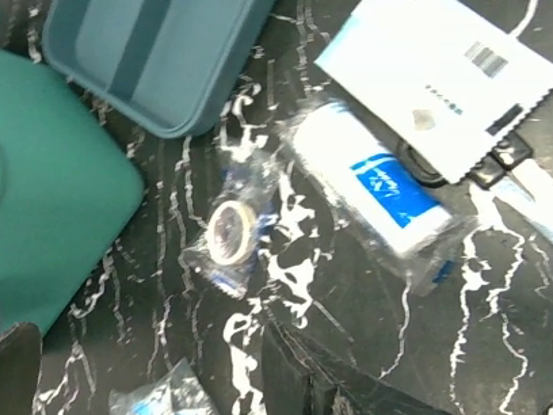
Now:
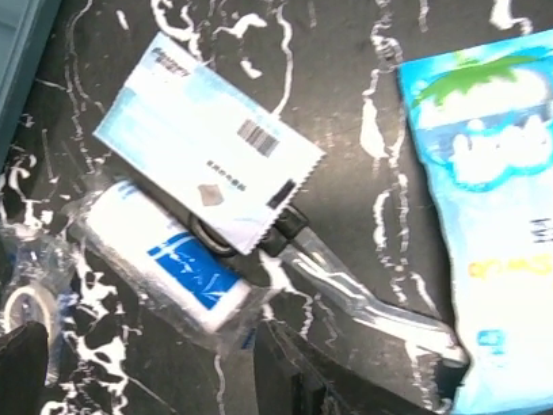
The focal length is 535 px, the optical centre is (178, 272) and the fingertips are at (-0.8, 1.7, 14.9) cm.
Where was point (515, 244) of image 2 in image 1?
out of view
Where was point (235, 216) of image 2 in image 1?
[447, 142]
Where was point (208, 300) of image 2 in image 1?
[402, 220]
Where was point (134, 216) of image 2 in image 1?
[343, 131]
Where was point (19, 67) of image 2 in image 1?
out of view
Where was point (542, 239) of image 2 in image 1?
out of view
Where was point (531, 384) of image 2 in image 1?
out of view
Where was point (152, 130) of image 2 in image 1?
[373, 54]
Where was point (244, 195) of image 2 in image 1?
[460, 120]
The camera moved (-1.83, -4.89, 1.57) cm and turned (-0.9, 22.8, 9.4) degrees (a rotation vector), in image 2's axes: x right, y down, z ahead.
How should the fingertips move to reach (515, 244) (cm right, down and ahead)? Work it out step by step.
In image 1: out of view, so can't triangulate
Estimated depth ≈ 21.9 cm
Right of the camera ≈ 14.0 cm
Down from the camera ≈ -1.1 cm
Offset = (right, down, depth) − fingertips = (14.0, -1.1, 21.9) − (-0.8, 1.7, 14.9) = (14.8, -2.8, 7.0) cm
Between the fingers? no
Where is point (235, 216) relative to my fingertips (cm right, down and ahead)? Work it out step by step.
In image 1: (447, 142)
Lens distortion: small
Without the rotation = (447, 142) rotated by (0.9, -22.8, -9.4) degrees = (194, 124)
Parallax in y = 124 − 216 = -92 px
Pixels from centre = 124 − 272 = -148 px
Depth = (focal length × move down − pixels from centre × move ahead) / parallax = (535 × (-4.89) − (-148) × 1.57) / (-92) = (-2616.15 − (-232.36)) / (-92) = -2383.79 / (-92) = 25.9 cm
Right of the camera = (x − centre x) × depth / focal length = (235 − 178) × 25.9 / 535 = 2.8 cm
Down from the camera = (y − centre y) × depth / focal length = (216 − 272) × 25.9 / 535 = -2.7 cm
Offset = (right, down, depth) − fingertips = (2.8, -2.7, 25.9) − (-0.8, 1.7, 14.9) = (3.6, -4.4, 11.0) cm
Between the fingers? no
